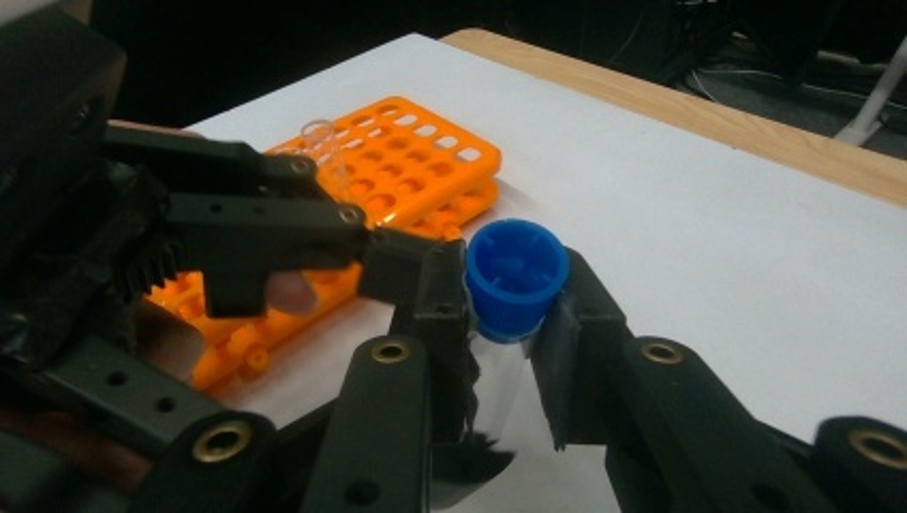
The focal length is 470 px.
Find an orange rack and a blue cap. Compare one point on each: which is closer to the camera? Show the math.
Orange rack: pixel (420, 165), depth ≈ 29.5 cm
Blue cap: pixel (518, 268), depth ≈ 9.5 cm
Depths: 9.5 < 29.5
Answer: blue cap
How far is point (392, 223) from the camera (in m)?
0.262
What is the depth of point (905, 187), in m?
0.345
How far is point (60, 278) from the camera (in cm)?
9.2
